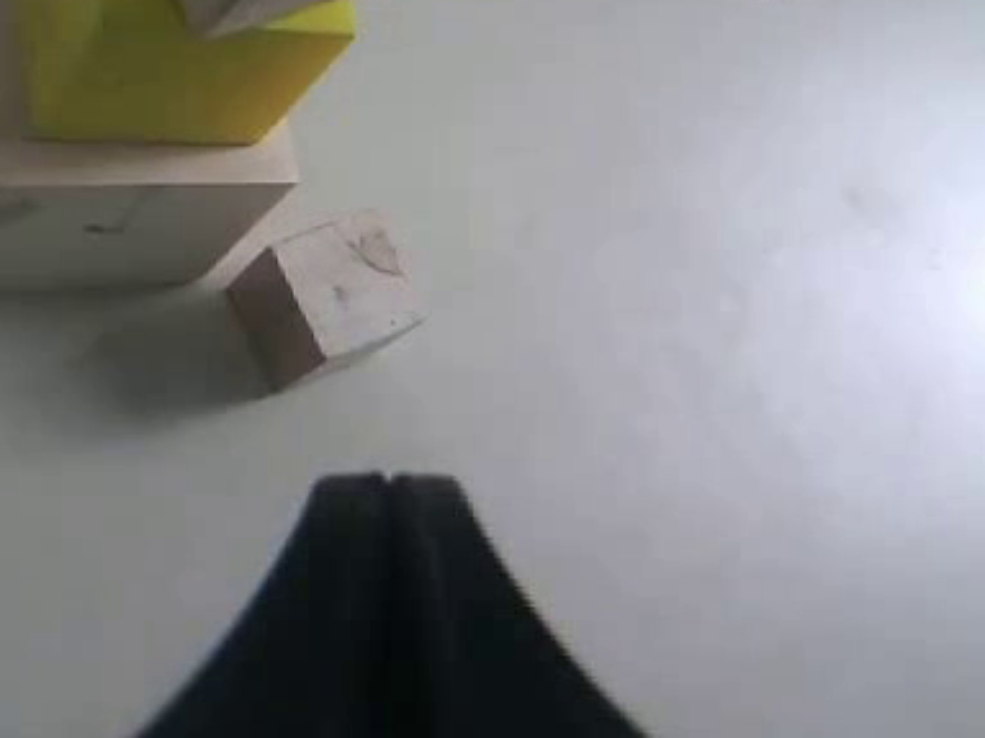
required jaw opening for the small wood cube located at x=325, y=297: 5.4 centimeters
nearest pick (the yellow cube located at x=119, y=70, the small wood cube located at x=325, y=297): the yellow cube
